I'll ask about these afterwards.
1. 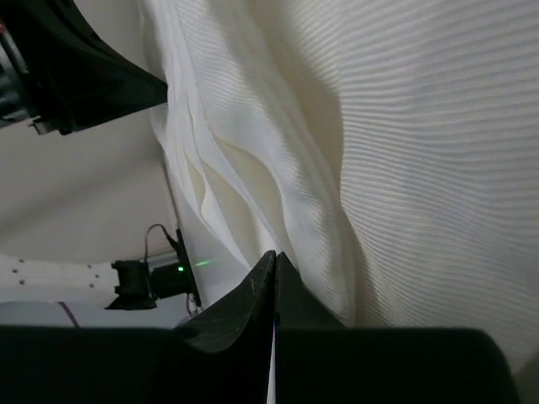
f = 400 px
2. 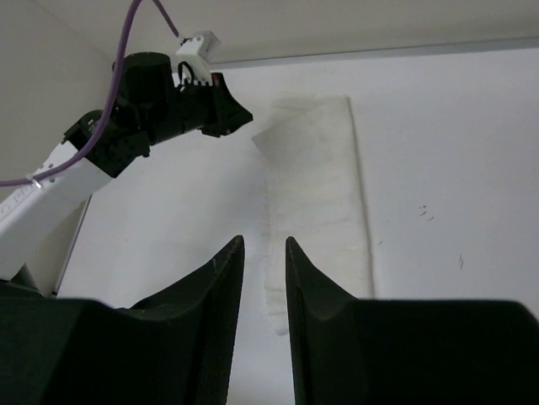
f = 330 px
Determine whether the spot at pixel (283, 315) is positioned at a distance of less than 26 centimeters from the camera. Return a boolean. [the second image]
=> False
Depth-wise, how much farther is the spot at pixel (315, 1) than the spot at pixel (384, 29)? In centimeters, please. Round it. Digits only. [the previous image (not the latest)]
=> 2
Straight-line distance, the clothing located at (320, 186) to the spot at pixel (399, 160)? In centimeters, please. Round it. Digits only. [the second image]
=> 14
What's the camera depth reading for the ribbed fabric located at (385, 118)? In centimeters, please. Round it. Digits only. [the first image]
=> 9
